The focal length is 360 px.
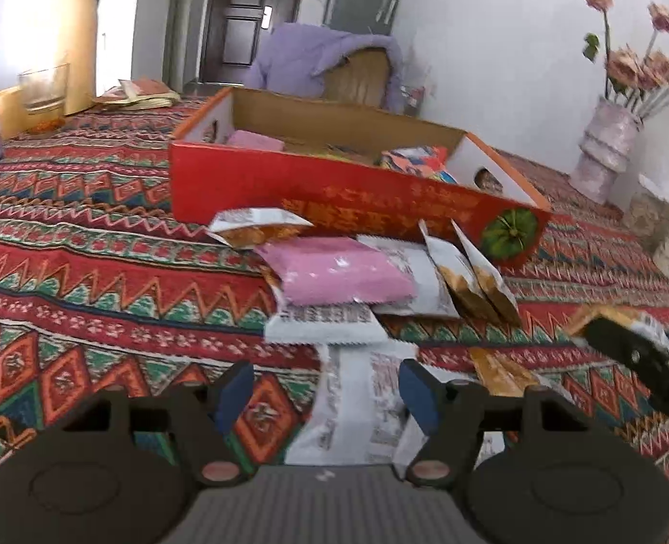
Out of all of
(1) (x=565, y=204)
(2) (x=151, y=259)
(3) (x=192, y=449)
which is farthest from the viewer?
(1) (x=565, y=204)

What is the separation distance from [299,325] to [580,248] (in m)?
0.425

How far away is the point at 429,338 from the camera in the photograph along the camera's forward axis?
0.734 feet

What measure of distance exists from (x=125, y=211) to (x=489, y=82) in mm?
1489

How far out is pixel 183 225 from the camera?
0.869 feet

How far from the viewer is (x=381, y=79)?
1.102 metres

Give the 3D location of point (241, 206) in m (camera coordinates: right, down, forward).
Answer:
(-0.070, -0.049, 0.259)

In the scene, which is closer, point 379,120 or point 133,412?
point 133,412

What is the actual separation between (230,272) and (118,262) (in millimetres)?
82

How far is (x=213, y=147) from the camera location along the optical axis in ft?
0.745

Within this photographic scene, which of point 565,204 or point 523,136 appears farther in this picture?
point 523,136

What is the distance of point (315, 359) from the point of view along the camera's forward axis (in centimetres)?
19.3

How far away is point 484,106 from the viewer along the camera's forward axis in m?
1.306

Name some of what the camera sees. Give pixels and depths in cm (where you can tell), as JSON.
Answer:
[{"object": "white packet", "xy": [354, 405]}, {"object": "pink packet", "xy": [256, 141]}, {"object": "open red cardboard box", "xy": [244, 184], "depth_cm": 24.7}, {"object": "colourful bag", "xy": [415, 158], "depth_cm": 34.9}]

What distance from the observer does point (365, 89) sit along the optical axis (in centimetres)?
111.7

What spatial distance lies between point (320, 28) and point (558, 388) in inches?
49.68

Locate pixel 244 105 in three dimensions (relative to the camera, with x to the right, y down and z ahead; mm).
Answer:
(-113, -212, 413)

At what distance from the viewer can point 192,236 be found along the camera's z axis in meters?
0.256
